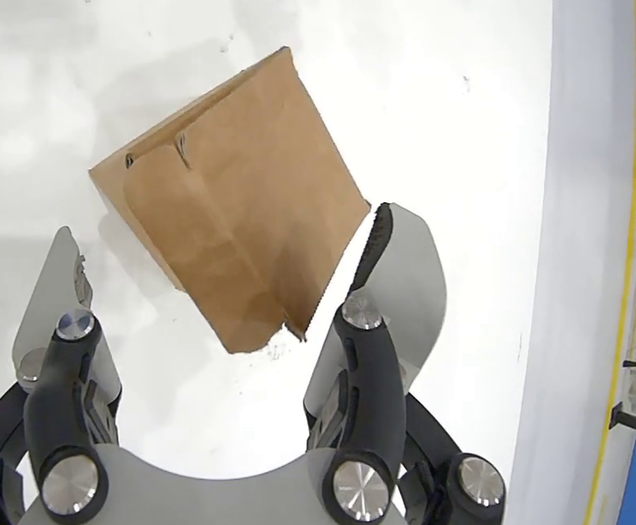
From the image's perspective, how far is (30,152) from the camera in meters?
0.164

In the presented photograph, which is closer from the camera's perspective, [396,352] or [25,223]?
[396,352]

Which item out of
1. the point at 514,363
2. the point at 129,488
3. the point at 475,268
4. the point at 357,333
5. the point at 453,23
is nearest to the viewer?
the point at 129,488

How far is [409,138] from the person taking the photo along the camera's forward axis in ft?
1.042

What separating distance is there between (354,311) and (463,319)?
327mm

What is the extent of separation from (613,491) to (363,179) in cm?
313.9

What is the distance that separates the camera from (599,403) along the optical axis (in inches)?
94.87

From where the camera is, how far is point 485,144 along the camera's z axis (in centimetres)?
37.5

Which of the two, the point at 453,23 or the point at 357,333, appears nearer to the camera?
the point at 357,333

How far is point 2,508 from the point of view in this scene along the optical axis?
66 mm

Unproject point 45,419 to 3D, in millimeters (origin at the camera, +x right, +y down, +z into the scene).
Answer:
(-49, 29, 67)

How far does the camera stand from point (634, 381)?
254.8cm

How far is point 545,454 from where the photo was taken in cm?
211.2

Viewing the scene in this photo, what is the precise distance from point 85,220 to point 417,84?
0.858 ft

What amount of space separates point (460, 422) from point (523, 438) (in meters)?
1.804

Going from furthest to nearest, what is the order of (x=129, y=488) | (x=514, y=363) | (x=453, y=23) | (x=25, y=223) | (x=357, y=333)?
(x=514, y=363) > (x=453, y=23) > (x=25, y=223) > (x=357, y=333) > (x=129, y=488)

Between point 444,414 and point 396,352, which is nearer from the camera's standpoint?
point 396,352

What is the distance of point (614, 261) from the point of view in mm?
2239

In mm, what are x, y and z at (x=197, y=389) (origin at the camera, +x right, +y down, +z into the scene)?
(-74, 77, 240)

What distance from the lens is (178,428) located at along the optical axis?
23.6cm

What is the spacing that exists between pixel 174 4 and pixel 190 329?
185 millimetres

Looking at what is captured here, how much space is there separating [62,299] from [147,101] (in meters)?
0.143

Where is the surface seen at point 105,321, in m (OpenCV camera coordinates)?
(-0.114, 0.033, 0.199)
